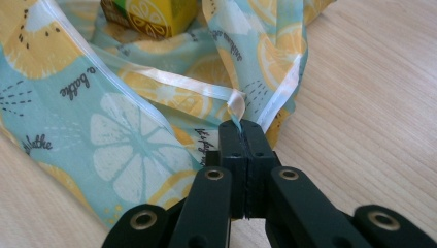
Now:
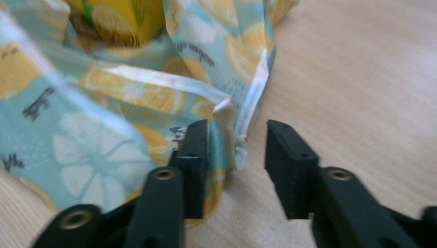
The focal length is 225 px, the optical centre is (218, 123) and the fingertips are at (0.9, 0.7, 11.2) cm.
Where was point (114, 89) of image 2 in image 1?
[147, 90]
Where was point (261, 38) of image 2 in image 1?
[296, 42]
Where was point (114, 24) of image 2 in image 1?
[148, 13]
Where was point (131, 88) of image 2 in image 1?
[163, 90]
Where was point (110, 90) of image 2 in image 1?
[143, 91]
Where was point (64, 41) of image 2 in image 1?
[94, 34]
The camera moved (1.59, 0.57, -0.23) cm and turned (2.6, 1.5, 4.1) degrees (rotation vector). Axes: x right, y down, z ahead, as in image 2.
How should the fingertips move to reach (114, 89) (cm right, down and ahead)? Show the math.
Match in image 1: (147, 90)
Lens distortion: small
Without the rotation = (147, 90) rotated by (-2.6, -1.5, -4.1) degrees = (139, 105)
Parallax in x = 139 - 114 = 25 px
Pixels from centre = 139 - 218 = -79 px
Depth = (focal length · move right - pixels from centre · move ahead) / parallax = (225 · 1.59 - (-79) · (-0.23)) / 25 = (357.75 - 18.17) / 25 = 339.58 / 25 = 13.6 cm
Right of the camera = (x - centre x) · depth / focal length = (114 - 218) · 13.6 / 225 = -6.3 cm
Down from the camera = (y - centre y) · depth / focal length = (89 - 123) · 13.6 / 225 = -2.1 cm
Offset = (right, down, depth) - fingertips = (-6.3, -2.1, 13.6) - (0.9, 0.7, 11.2) = (-7.2, -2.8, 2.4) cm
Is that point where the fingertips would close? no
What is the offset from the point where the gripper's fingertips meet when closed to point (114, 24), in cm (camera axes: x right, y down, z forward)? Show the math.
Match in image 1: (148, 13)
Lens distortion: small
Without the rotation = (148, 13) rotated by (-2.6, -1.5, -4.1) degrees = (136, 30)
Parallax in x = 136 - 114 = 22 px
Pixels from centre = 136 - 218 = -82 px
Depth = (focal length · move right - pixels from centre · move ahead) / parallax = (225 · 1.59 - (-82) · (-0.23)) / 22 = (357.75 - 18.86) / 22 = 338.89 / 22 = 15.4 cm
Right of the camera = (x - centre x) · depth / focal length = (114 - 218) · 15.4 / 225 = -7.1 cm
Down from the camera = (y - centre y) · depth / focal length = (24 - 123) · 15.4 / 225 = -6.8 cm
Offset = (right, down, depth) - fingertips = (-7.1, -6.8, 15.4) - (0.9, 0.7, 11.2) = (-8.0, -7.5, 4.2) cm
Is that point where the fingertips would close? no
